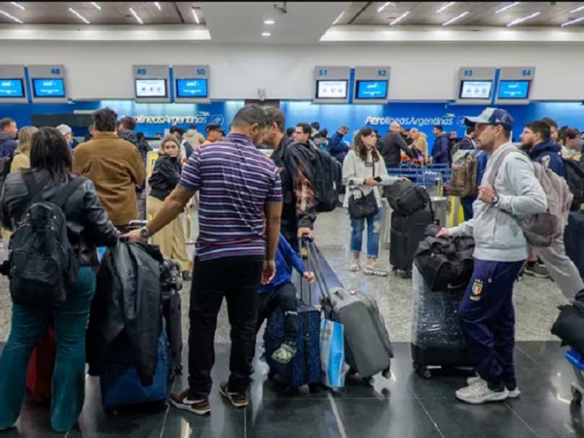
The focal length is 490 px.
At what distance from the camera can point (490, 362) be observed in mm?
3110

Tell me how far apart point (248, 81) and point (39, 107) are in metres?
5.92

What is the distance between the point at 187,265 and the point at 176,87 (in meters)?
7.65

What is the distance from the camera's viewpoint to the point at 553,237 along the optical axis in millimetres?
3217

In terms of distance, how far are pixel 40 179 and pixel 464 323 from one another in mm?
2614

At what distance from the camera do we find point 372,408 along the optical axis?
307 cm

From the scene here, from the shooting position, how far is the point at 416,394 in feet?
10.7

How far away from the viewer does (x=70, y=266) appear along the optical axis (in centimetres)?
235

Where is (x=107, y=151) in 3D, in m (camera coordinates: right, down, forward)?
(-1.46, -0.54, 3.74)

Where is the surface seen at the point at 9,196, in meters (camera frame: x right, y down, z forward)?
(-1.43, -0.12, 2.36)

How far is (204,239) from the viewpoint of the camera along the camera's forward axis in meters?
2.64

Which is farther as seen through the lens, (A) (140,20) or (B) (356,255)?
(A) (140,20)

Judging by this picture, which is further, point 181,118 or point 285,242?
point 181,118

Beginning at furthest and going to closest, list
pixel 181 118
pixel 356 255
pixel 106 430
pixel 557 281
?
1. pixel 181 118
2. pixel 356 255
3. pixel 557 281
4. pixel 106 430

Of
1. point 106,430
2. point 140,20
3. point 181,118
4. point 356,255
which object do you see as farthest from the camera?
point 181,118

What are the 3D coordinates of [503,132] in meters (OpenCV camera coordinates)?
(1.29, -0.53, 3.09)

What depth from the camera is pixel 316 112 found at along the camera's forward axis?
552 inches

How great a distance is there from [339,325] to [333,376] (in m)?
0.33

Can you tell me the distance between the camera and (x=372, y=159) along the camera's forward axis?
5.78 meters

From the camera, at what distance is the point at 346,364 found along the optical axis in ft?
10.8

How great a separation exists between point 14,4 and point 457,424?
10.7 metres

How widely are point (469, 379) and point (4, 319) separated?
3832mm

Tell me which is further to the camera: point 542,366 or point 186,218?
point 186,218
